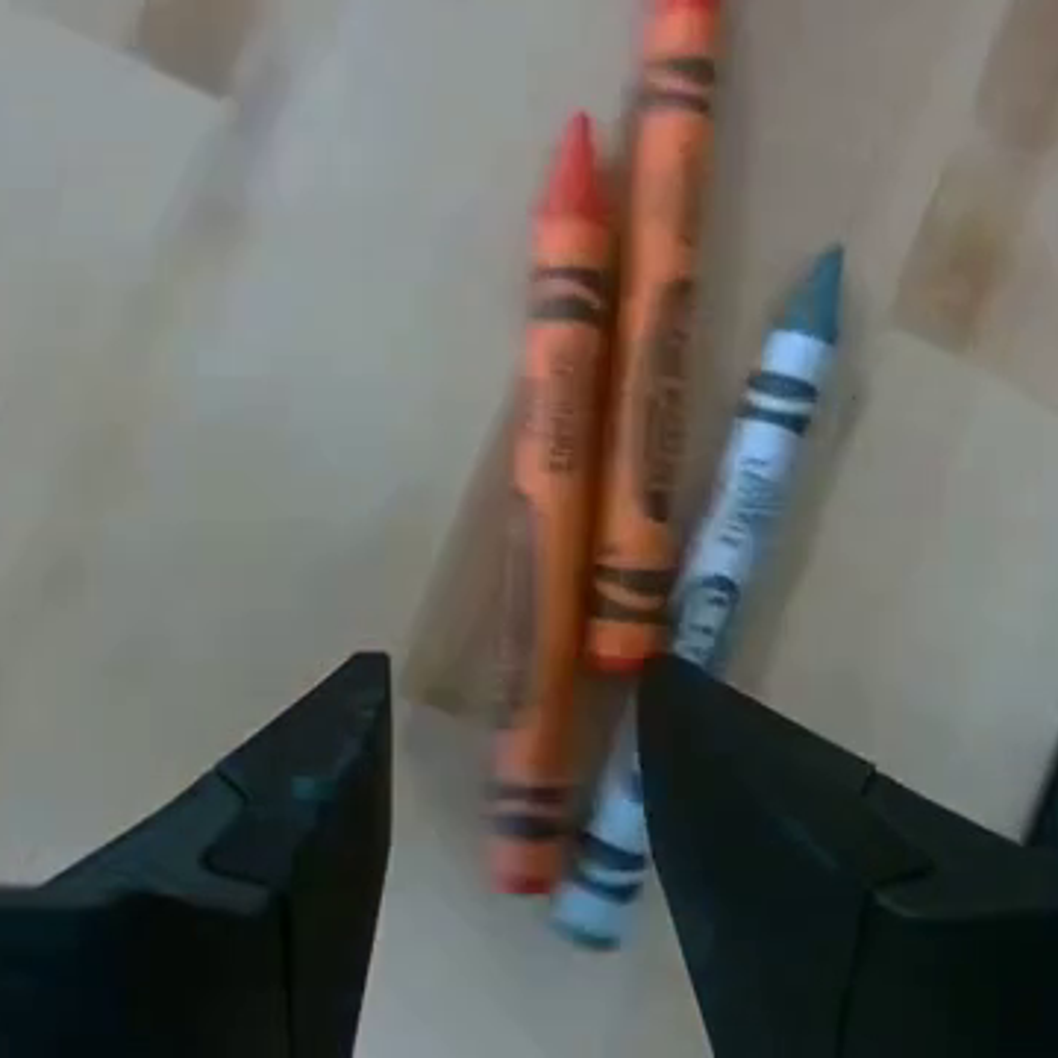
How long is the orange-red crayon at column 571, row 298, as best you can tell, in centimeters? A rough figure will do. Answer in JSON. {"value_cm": 9}
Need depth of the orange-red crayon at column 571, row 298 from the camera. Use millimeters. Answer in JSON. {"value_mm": 113}
